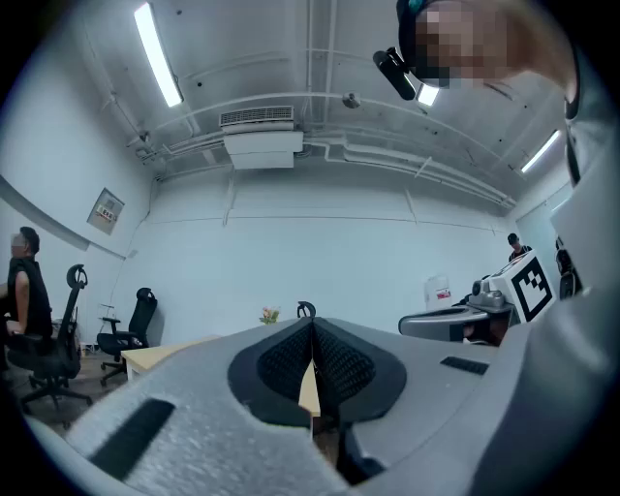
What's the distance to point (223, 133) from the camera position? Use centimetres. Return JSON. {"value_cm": 149.9}
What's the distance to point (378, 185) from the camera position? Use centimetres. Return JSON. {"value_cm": 201.2}
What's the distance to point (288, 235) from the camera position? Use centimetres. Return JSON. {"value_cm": 166.5}
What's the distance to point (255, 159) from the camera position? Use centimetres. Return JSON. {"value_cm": 169.6}
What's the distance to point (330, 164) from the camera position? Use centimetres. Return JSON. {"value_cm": 215.6}
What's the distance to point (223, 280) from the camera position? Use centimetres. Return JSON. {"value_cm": 144.9}
